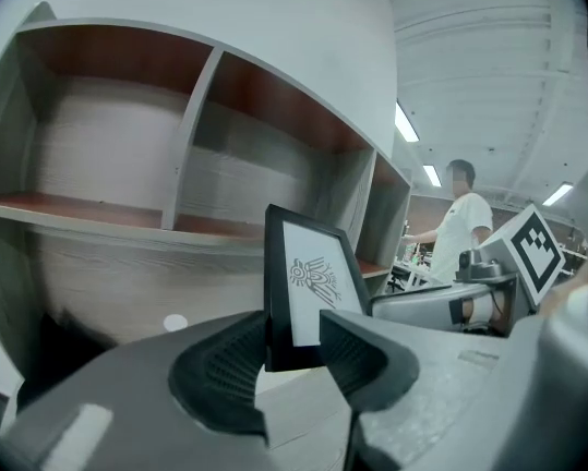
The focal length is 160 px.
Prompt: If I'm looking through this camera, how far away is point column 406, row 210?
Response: 447 millimetres or so.

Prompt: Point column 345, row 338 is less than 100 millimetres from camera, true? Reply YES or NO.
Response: YES

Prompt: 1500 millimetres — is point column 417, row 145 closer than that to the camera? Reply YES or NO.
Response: NO

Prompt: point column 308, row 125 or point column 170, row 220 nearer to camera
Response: Point column 170, row 220 sits closer.

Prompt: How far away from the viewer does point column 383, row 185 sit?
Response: 499 millimetres, roughly.

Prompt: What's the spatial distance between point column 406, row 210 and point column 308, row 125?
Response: I get 389 millimetres.

